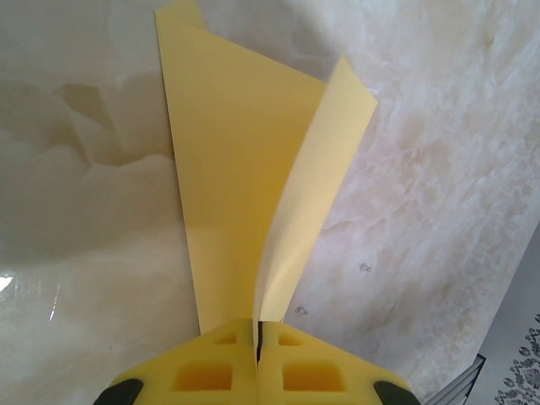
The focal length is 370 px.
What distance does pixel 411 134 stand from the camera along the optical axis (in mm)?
203

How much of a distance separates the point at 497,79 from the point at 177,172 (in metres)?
0.243

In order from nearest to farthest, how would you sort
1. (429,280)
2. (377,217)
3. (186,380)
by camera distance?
1. (186,380)
2. (377,217)
3. (429,280)

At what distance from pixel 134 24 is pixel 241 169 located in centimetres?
5.1

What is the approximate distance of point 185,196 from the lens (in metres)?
0.118

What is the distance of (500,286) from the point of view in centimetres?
51.1

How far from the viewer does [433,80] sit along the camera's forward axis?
0.199 metres

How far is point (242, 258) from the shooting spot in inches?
5.06

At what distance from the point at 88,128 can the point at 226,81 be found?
41 mm

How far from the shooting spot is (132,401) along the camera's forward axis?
0.056 meters

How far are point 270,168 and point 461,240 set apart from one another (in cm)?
26.1

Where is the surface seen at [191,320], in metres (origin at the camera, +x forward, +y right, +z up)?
(0.141, -0.030, -0.045)

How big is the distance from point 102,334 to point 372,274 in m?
0.165

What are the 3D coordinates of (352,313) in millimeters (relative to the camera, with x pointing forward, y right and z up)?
(233, 51, -69)

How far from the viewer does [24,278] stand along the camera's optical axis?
9.5 cm

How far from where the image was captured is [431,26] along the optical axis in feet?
0.592

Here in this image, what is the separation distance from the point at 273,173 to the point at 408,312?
22.6cm

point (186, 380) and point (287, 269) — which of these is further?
point (287, 269)

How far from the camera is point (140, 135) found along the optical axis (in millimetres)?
103

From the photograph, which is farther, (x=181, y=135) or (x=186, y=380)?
(x=181, y=135)

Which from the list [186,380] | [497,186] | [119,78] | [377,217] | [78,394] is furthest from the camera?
[497,186]

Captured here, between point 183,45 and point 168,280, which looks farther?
point 168,280

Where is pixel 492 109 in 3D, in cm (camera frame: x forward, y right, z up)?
(26.8, 15.8, 6.6)
